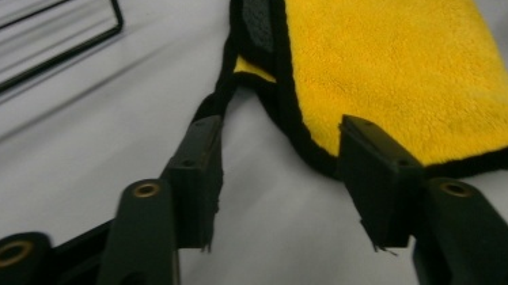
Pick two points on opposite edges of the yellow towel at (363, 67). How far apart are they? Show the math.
Physical size ≈ 16.2 cm
Opposite edges: (223, 67), (504, 67)
Apparent size = 504 - 223 = 281 px
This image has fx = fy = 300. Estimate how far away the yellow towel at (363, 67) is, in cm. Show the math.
Depth = focal length * physical size / apparent size = 300 * 16.2 / 281 = 17.3 cm
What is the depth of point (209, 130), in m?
0.09
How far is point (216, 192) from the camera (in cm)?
8.9
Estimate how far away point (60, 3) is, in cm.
18.0
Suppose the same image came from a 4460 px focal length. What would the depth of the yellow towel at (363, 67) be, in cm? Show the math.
Depth = focal length * physical size / apparent size = 4460 * 16.2 / 281 = 257.1 cm
